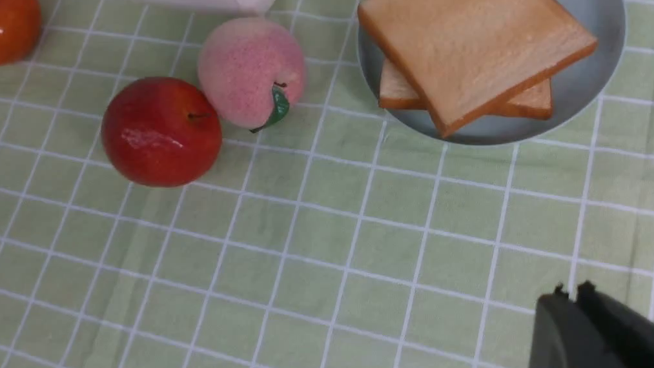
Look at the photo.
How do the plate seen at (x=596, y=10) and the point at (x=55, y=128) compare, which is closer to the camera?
The plate seen at (x=596, y=10).

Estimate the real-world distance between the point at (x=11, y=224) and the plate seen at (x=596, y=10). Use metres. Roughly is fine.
About 0.49 m.

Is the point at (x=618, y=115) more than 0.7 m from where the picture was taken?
No.

